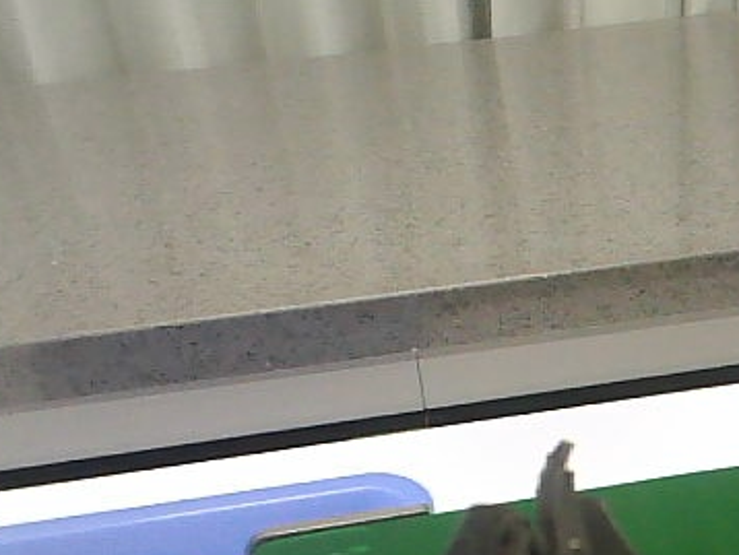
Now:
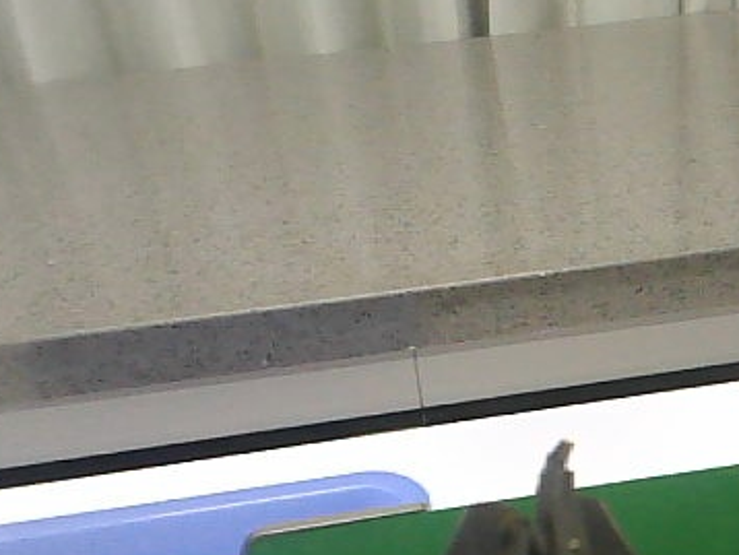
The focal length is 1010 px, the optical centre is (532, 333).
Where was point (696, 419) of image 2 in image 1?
[699, 421]
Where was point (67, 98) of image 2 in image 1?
[70, 99]
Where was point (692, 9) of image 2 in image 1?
[694, 11]
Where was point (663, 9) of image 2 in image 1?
[665, 11]
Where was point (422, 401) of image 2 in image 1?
[425, 402]
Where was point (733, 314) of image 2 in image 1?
[736, 316]
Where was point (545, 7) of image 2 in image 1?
[548, 9]
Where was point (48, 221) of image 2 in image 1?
[52, 223]
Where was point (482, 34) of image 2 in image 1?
[484, 36]
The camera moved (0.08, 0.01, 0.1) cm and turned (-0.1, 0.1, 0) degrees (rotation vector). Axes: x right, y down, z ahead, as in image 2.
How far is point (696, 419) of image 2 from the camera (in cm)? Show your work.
Match in image 1: (699, 421)
Lens distortion: small
Corrected for the turn = (699, 421) rotated by (0.1, -0.1, 0) degrees = (697, 419)
Disparity in x = 697 - 696 = 1 px, too small to triangulate
Estimated depth ≈ 60.3 cm
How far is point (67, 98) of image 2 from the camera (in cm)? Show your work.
Match in image 1: (70, 99)
Lens distortion: small
Corrected for the turn = (70, 99) rotated by (0.1, -0.1, 0) degrees = (68, 97)
Disparity in x = 68 - 67 = 1 px, too small to triangulate
Estimated depth ≈ 103.6 cm
